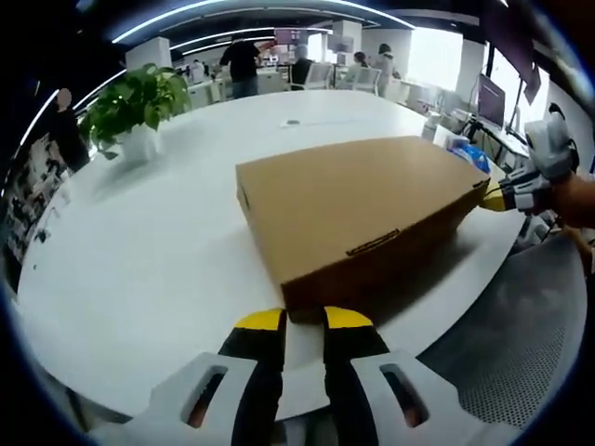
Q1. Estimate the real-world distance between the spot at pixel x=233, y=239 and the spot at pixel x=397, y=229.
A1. 19.9 cm

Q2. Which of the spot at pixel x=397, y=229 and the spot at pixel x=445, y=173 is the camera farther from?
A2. the spot at pixel x=445, y=173

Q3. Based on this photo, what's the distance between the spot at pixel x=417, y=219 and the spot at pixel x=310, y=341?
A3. 14.4 cm

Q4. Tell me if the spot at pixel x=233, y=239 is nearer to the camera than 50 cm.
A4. yep

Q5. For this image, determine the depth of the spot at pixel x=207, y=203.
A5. 29.3 cm

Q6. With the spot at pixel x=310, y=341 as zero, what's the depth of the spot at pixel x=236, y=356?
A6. -10.1 cm

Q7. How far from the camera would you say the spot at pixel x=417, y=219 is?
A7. 12.7 cm

